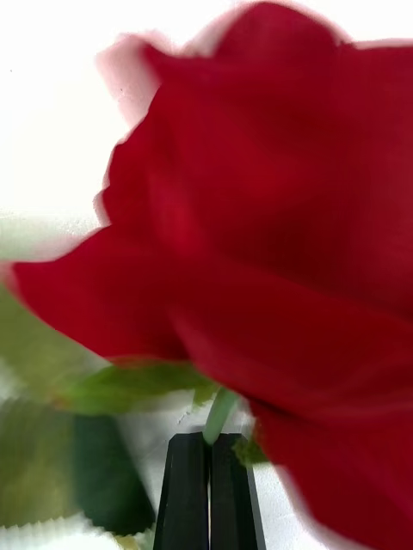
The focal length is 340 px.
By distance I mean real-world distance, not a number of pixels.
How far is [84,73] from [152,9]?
0.024m

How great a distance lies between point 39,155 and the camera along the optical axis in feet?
0.305

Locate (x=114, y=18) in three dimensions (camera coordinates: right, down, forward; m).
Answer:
(-0.023, -0.066, 0.086)

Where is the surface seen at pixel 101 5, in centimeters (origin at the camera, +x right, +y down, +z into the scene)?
(-2.6, -6.9, 8.5)

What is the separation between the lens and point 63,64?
0.088 metres

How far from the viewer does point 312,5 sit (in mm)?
84

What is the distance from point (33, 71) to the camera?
8.9 centimetres

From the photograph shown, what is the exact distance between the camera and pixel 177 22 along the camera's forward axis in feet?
0.279

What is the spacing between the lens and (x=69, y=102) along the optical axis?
90 mm

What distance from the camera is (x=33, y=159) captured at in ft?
0.306

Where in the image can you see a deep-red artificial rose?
[258, 223]

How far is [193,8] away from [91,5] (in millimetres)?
26

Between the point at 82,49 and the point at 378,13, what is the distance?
76 mm

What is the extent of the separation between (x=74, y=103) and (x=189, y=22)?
3.6 cm

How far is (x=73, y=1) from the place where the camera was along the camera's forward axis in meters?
0.085
